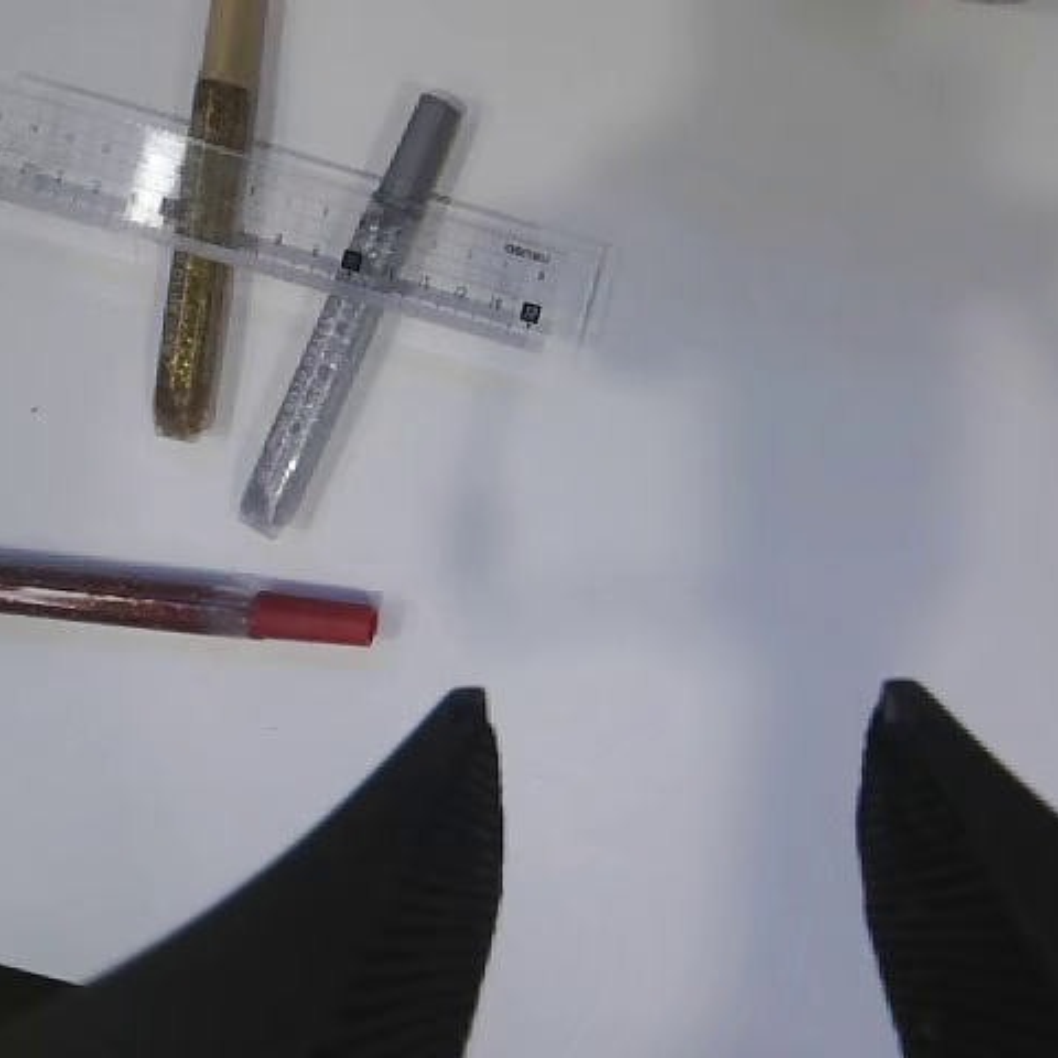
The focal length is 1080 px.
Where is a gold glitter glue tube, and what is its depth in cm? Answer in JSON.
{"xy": [208, 245], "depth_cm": 29.9}
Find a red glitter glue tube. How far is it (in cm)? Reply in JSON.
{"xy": [175, 598], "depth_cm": 30.5}
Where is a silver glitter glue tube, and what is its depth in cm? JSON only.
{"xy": [342, 342], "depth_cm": 30.5}
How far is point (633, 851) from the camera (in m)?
0.324
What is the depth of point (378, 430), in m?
0.314
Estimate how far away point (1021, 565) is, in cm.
32.3
